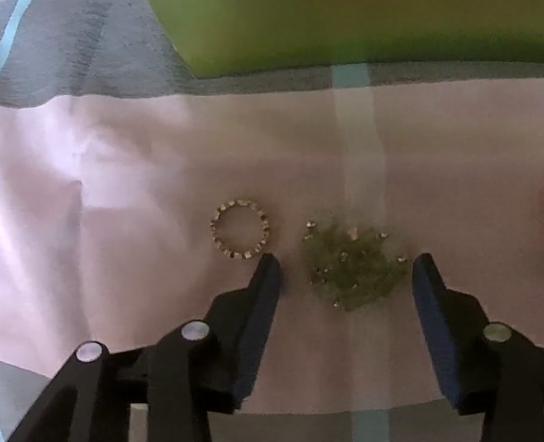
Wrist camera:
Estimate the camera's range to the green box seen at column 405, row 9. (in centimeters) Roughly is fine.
10 centimeters
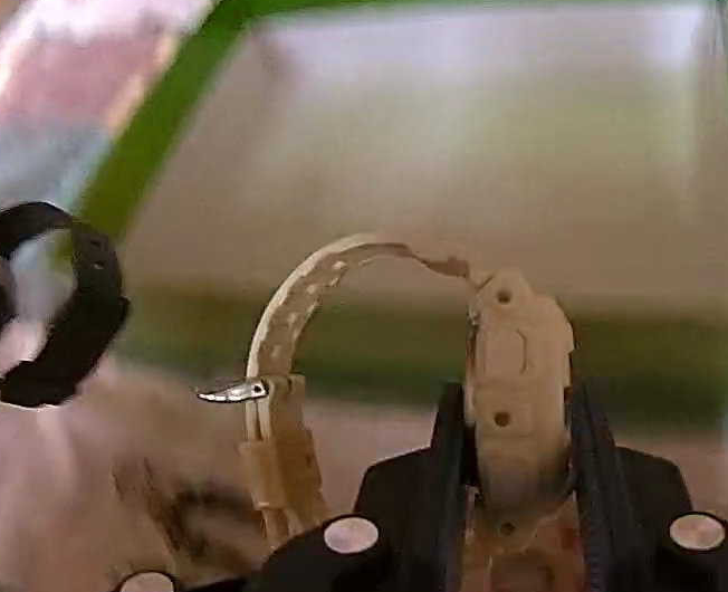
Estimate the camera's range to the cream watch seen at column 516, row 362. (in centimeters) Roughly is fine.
11 centimeters
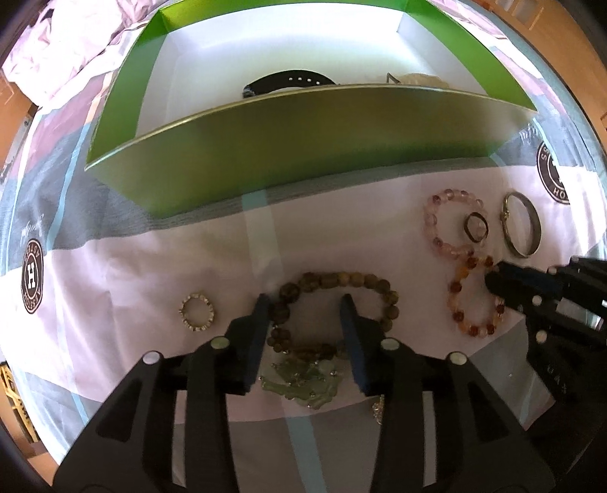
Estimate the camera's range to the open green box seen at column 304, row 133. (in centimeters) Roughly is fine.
9 centimeters
